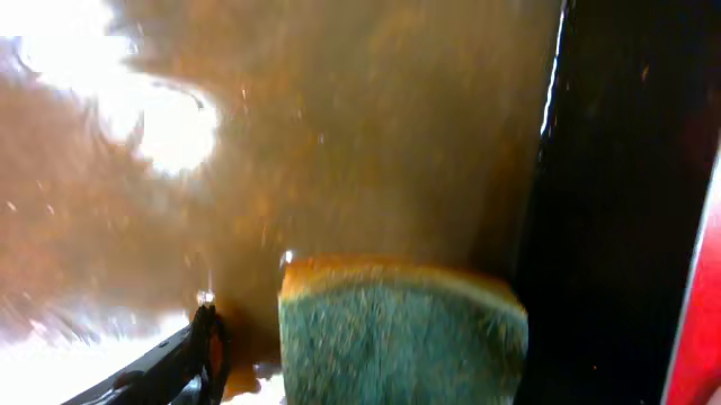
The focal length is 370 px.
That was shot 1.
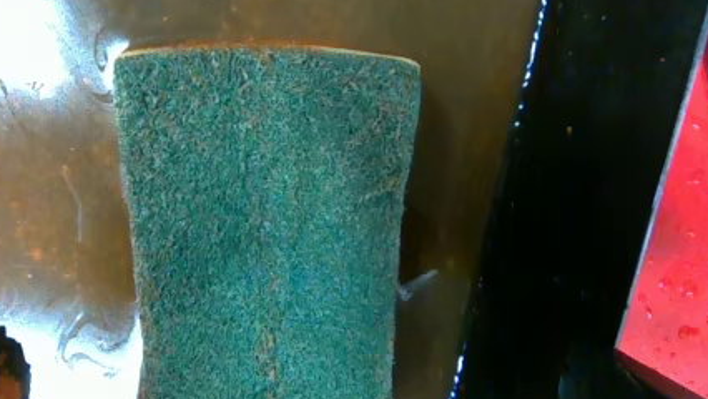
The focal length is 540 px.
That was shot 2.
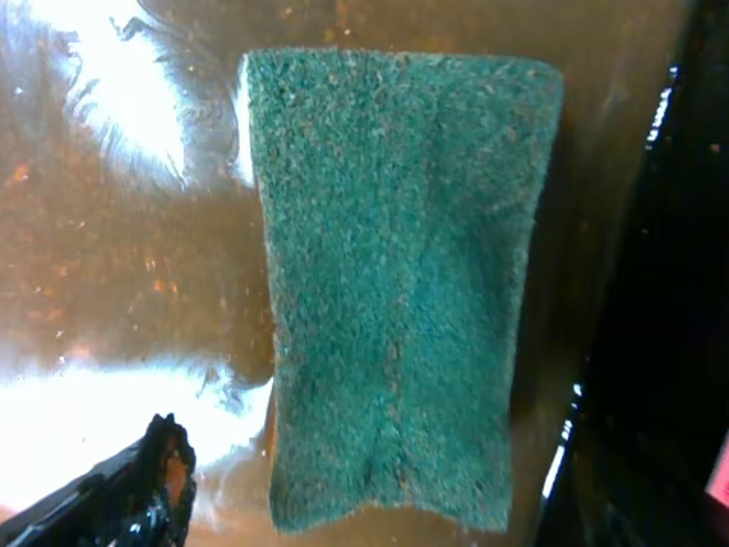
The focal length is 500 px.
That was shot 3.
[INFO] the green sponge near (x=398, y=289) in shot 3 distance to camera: 4 inches
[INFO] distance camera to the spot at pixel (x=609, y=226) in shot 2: 4 inches
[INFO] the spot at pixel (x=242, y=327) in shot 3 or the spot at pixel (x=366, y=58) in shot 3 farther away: the spot at pixel (x=242, y=327) in shot 3
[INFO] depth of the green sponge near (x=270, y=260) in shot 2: 4 inches
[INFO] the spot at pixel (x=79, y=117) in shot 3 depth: 4 inches
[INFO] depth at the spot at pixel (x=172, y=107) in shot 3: 4 inches
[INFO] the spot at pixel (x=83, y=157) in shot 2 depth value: 4 inches
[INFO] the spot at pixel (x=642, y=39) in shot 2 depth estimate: 4 inches
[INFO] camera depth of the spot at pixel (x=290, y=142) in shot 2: 4 inches
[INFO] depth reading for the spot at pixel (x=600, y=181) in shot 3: 4 inches
